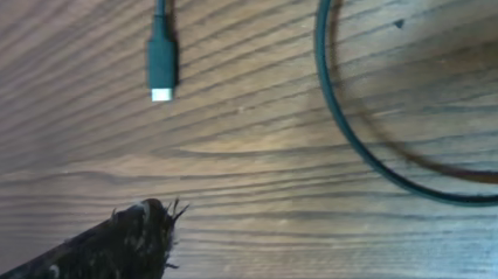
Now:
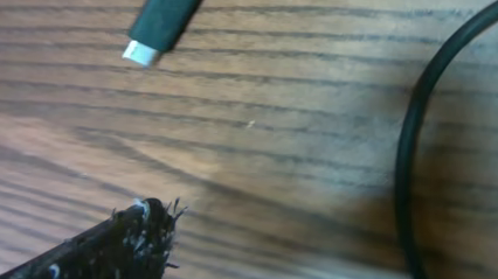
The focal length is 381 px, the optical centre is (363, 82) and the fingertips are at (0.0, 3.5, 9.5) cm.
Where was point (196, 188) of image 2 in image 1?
[231, 159]
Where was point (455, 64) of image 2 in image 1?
[339, 21]
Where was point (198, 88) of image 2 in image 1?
[202, 99]
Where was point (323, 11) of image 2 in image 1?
[248, 21]
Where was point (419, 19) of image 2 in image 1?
[305, 0]
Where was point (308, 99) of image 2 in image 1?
[264, 81]
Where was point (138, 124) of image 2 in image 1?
[181, 135]
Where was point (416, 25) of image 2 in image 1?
[305, 5]
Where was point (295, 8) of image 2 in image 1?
[231, 26]
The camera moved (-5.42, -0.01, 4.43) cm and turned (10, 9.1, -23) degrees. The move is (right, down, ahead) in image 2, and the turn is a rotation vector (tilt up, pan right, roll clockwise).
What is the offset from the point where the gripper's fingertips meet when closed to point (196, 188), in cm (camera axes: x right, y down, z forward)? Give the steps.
Same point in image 1: (231, 159)
Lens distortion: small
Corrected for the turn = (231, 159) rotated by (-10, -9.1, 23) degrees = (116, 159)
Shift in x = 116 - 196 = -80 px
Pixels from centre = 116 - 363 = -247 px
Depth = (focal length * move right - pixels from centre * move ahead) / shift = (381 * (-5.42) - (-247) * 4.43) / (-80) = (-2065.02 - (-1094.21)) / (-80) = -970.81 / (-80) = 12.1 cm
Right of the camera = (x - centre x) * depth / focal length = (196 - 363) * 12.1 / 381 = -5.3 cm
Down from the camera = (y - centre y) * depth / focal length = (188 - 82) * 12.1 / 381 = 3.4 cm
Offset = (right, down, depth) - fingertips = (-5.3, 3.4, 12.1) - (0.0, 3.5, 9.5) = (-5.3, -0.1, 2.6) cm
Between the fingers? no
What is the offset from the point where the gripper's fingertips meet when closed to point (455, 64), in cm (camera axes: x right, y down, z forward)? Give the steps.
Same point in image 1: (339, 21)
Lens distortion: small
Corrected for the turn = (339, 21) rotated by (-10, -9.1, 23) degrees = (292, 69)
Shift in x = 292 - 455 = -163 px
Pixels from centre = 292 - 363 = -71 px
Depth = (focal length * move right - pixels from centre * move ahead) / shift = (381 * (-5.42) - (-71) * 4.43) / (-163) = (-2065.02 - (-314.53)) / (-163) = -1750.49 / (-163) = 10.7 cm
Right of the camera = (x - centre x) * depth / focal length = (455 - 363) * 10.7 / 381 = 2.6 cm
Down from the camera = (y - centre y) * depth / focal length = (64 - 82) * 10.7 / 381 = -0.5 cm
Offset = (right, down, depth) - fingertips = (2.6, -0.5, 10.7) - (0.0, 3.5, 9.5) = (2.6, -4.0, 1.2) cm
Between the fingers? no
